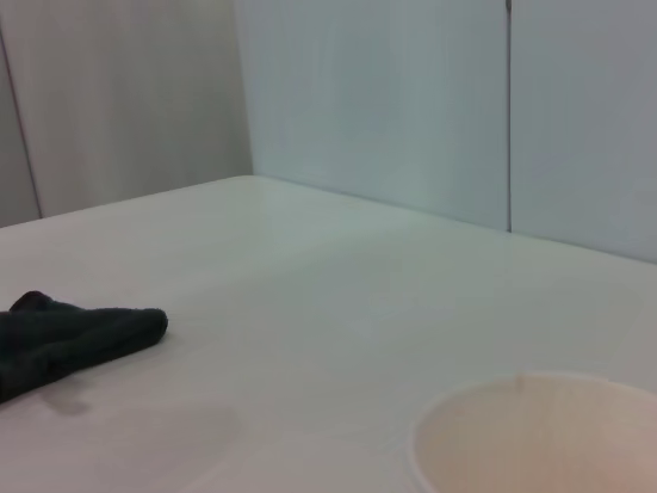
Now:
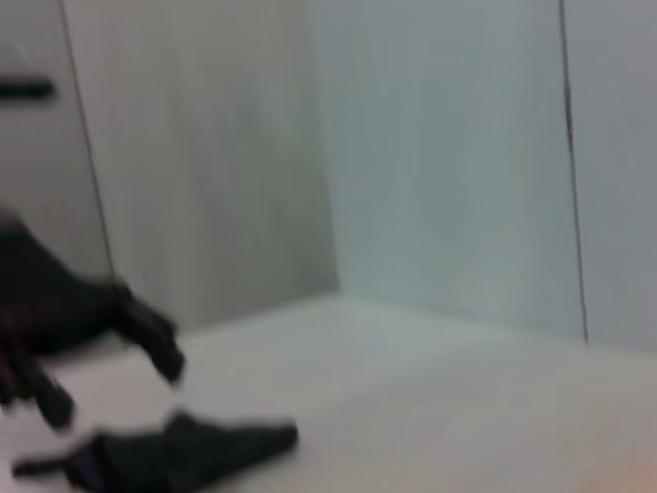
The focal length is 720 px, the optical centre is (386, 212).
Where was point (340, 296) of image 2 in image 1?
[254, 175]
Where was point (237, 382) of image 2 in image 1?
[118, 262]
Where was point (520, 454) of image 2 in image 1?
[416, 354]
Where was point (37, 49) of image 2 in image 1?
out of view
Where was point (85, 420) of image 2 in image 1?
out of view
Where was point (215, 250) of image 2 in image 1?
[132, 120]
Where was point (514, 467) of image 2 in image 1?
[406, 369]
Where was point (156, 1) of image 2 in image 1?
out of view
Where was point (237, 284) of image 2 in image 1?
[156, 159]
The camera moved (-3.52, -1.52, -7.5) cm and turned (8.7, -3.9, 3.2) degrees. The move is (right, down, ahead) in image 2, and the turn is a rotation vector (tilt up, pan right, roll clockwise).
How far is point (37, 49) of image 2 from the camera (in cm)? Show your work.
Same point in image 1: out of view, so can't triangulate
Estimated depth ≈ 188.1 cm
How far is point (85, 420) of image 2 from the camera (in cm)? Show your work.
Same point in image 1: out of view, so can't triangulate
Estimated depth ≈ 61.4 cm
